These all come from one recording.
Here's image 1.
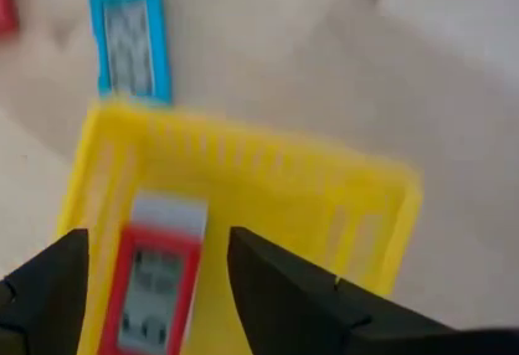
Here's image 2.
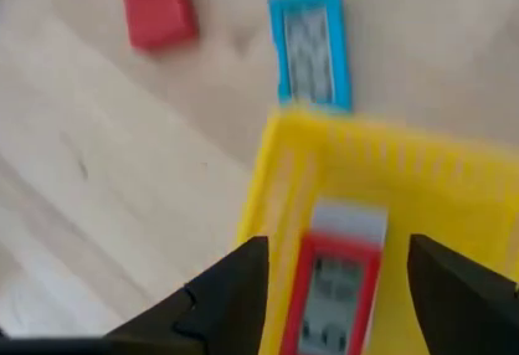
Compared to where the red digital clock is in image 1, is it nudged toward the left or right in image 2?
right
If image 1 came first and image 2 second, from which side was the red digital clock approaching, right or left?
left
